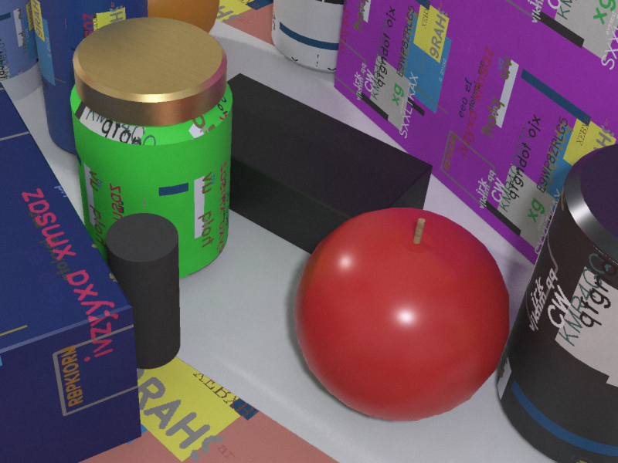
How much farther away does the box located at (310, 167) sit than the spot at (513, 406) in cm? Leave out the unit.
6.3
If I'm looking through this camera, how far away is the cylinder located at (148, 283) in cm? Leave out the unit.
33.5
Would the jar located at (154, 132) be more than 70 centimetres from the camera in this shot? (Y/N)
N
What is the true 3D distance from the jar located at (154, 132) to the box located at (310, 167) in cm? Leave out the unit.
9.4
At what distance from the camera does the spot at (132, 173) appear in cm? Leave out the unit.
35.5
